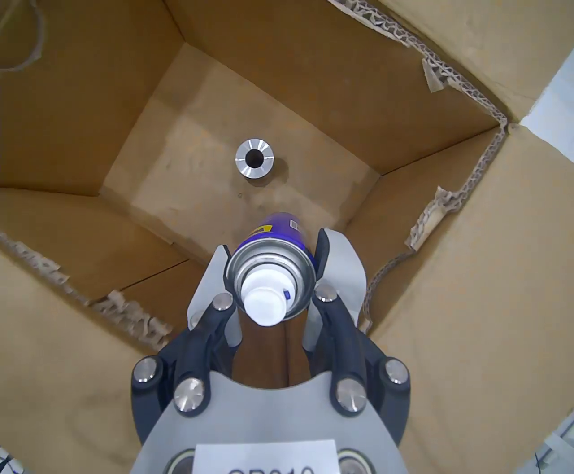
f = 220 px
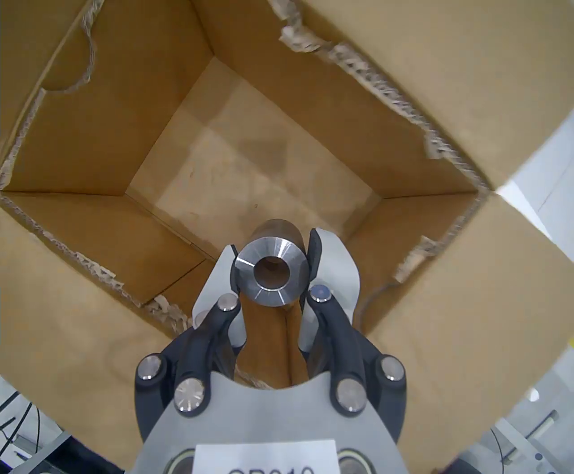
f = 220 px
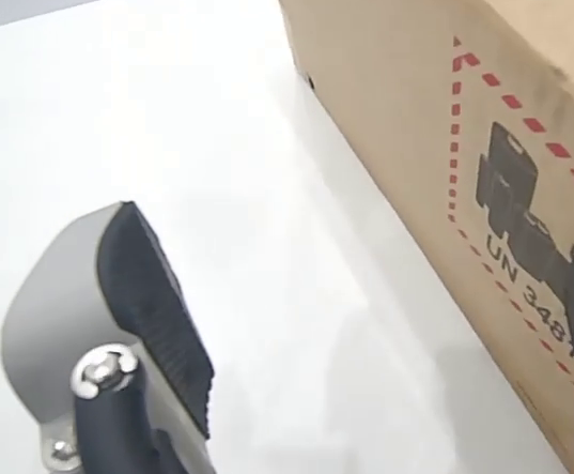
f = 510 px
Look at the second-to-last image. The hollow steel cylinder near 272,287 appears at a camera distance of 0.104 metres.
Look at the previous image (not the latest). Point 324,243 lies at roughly 0.105 metres from the camera.
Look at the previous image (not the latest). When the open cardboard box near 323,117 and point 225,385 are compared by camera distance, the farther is the open cardboard box near 323,117.
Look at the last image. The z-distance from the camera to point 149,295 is 0.112 metres.
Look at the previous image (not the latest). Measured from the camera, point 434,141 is 0.146 metres away.
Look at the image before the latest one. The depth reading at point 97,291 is 0.153 metres.
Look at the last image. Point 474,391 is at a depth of 0.215 metres.
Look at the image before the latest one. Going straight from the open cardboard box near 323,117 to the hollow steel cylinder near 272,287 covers 0.199 metres.
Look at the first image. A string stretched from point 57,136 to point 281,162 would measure 0.220 metres.
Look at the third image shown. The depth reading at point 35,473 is 0.247 metres.
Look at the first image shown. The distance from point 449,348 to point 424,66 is 0.167 metres.
